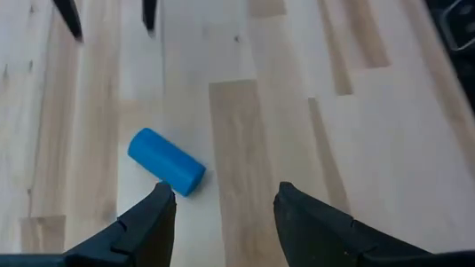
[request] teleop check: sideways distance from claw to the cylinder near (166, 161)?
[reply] 1.4 inches left
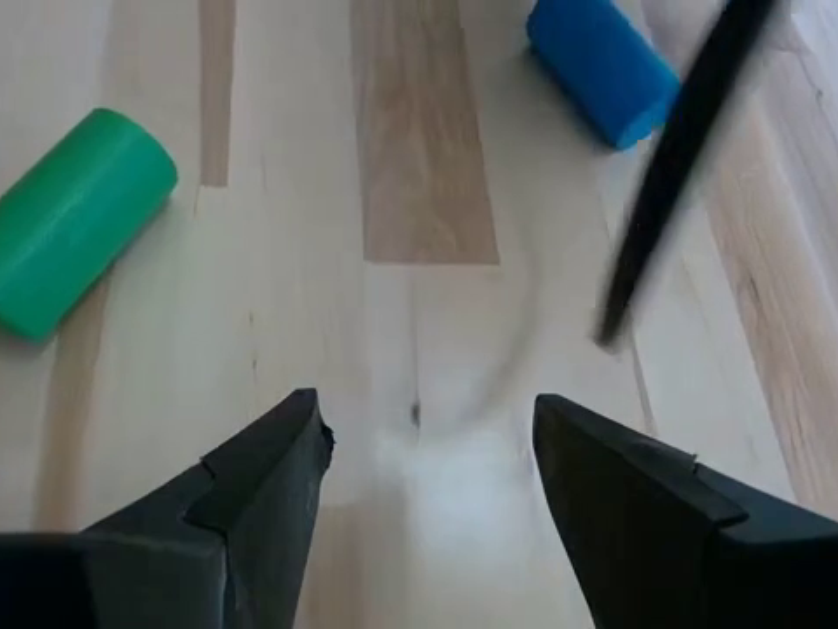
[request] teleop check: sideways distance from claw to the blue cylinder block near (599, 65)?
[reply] 2.7 inches right
